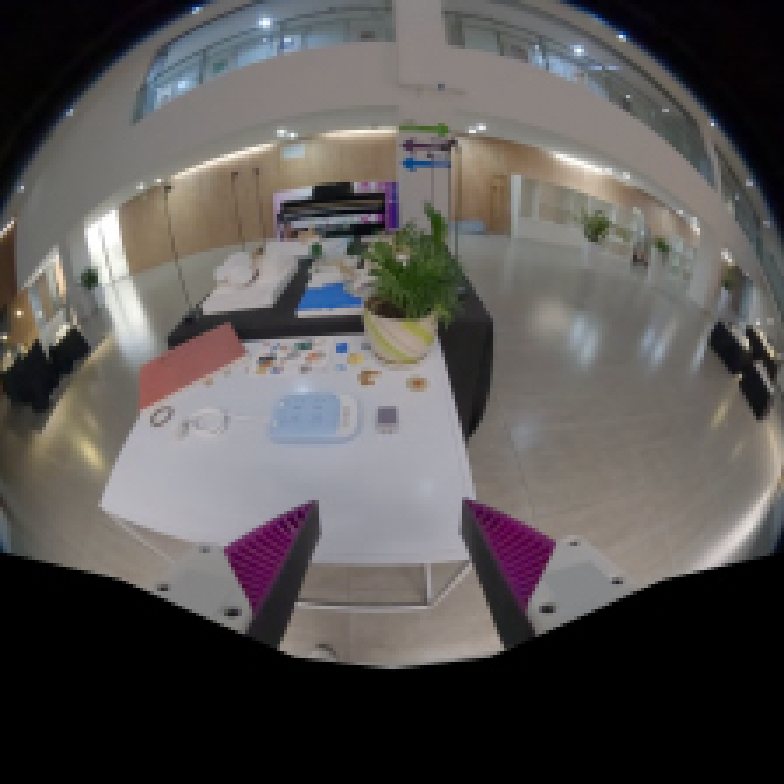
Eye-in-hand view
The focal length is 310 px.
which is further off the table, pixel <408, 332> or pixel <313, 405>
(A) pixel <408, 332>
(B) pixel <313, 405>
A
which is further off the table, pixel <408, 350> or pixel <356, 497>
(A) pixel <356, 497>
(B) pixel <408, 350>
B
